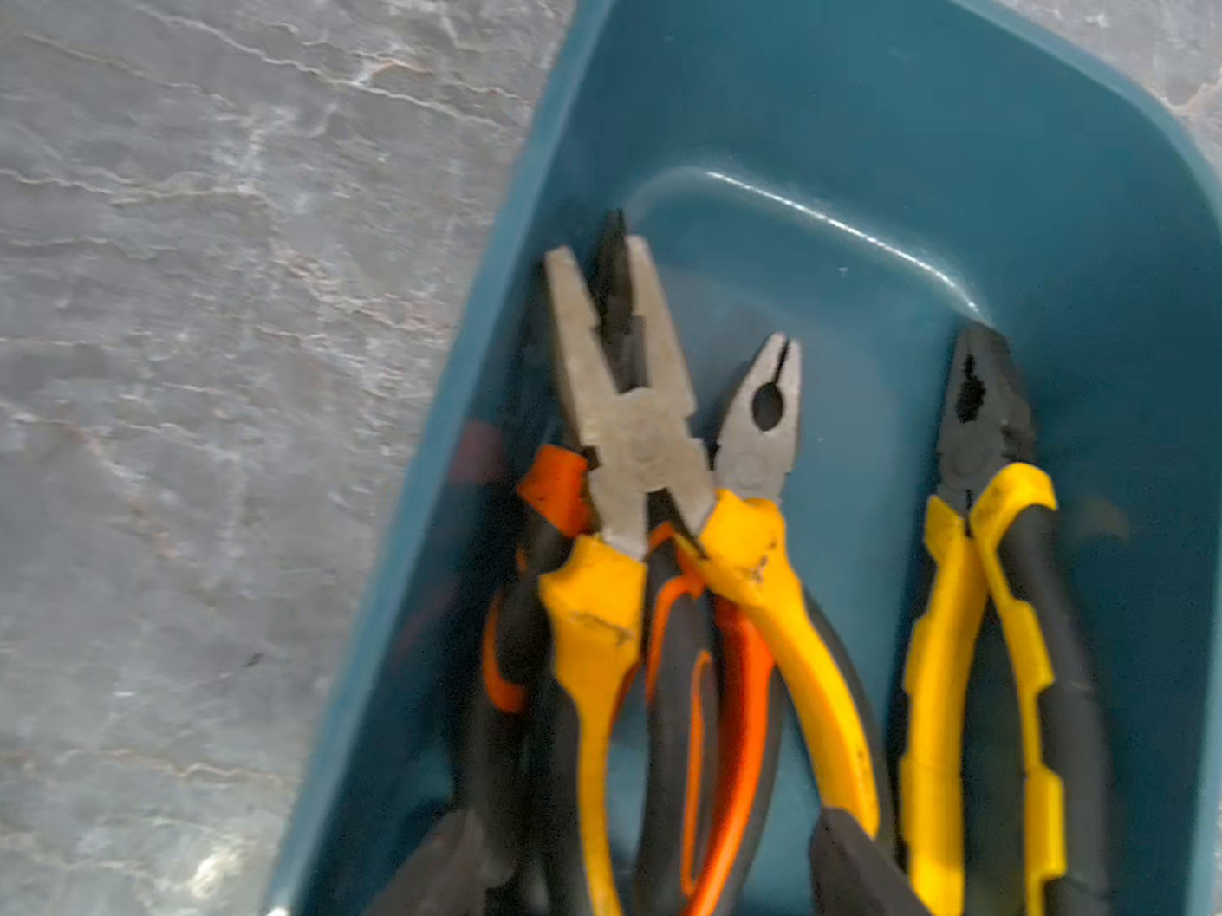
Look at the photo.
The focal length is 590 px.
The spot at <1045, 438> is 1.0 in above the table.
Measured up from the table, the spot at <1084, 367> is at 1.4 in.
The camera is 6.5 in above the table.
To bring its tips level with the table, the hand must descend 2.6 in.
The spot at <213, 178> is 0.0 in above the table.
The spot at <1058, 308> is 1.2 in above the table.
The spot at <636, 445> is 2.0 in above the table.
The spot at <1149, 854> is 2.4 in above the table.
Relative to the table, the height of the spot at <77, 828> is 0.0 in.
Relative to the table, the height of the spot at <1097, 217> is 1.9 in.
